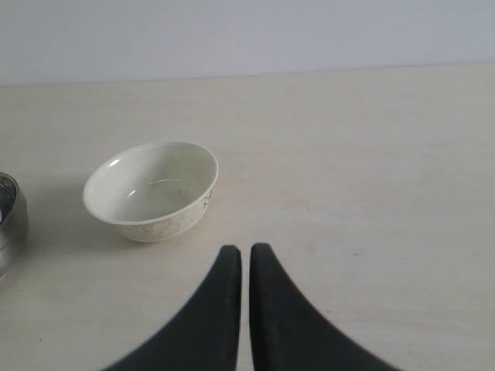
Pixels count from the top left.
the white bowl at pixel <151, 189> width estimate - 117 mm
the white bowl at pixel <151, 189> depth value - 414 mm
